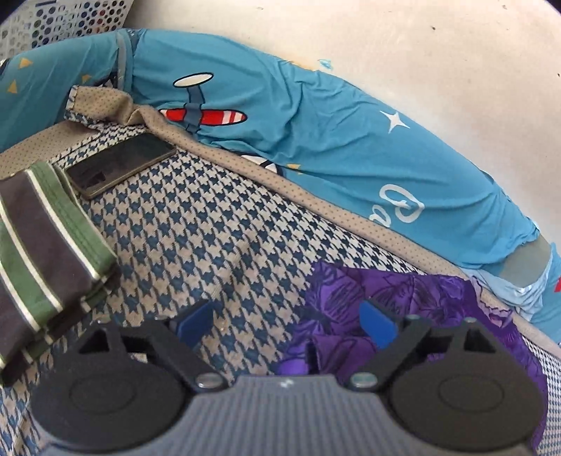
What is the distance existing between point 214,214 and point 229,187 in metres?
0.06

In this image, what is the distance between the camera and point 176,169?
1.098 ft

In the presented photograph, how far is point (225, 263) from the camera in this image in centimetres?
26.2

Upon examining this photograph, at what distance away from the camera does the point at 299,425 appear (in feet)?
0.14

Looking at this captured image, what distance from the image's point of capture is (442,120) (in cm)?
36.6

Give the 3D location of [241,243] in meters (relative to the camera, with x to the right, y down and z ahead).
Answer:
(-0.050, 0.003, 0.286)

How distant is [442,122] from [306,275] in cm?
36.3

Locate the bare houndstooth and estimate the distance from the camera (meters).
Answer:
(196, 224), 0.288 meters

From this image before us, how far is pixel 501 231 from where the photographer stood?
344 mm

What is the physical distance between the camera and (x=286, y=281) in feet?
0.93

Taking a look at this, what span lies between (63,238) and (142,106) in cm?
32.4

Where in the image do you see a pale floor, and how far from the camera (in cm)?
(420, 52), 30.9 cm

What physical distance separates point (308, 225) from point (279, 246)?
0.212 ft

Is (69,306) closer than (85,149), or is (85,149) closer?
(69,306)

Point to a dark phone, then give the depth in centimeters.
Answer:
(119, 164), 28.8 centimeters

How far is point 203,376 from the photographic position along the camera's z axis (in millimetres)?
61

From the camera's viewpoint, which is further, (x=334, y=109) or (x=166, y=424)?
(x=334, y=109)

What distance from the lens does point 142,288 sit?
0.22 meters

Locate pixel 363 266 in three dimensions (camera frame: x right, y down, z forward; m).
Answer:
(0.102, 0.032, 0.336)

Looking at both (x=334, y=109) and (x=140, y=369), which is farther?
(x=334, y=109)

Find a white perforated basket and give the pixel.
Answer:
(52,25)

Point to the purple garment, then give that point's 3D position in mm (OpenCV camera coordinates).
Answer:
(403, 305), at (140, 76, 285)
